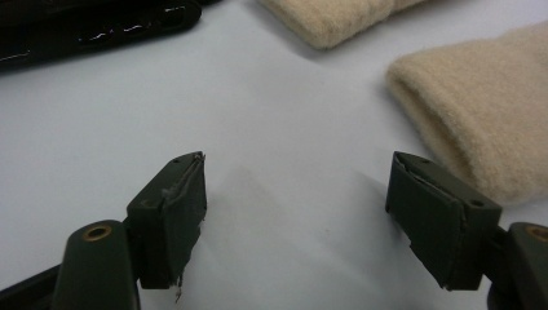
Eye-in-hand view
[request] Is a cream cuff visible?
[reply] Yes.
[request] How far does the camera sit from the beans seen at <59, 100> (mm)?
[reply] Not in view.
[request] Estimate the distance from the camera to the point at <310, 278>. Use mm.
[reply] 94mm.
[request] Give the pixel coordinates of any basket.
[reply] No basket in this image.
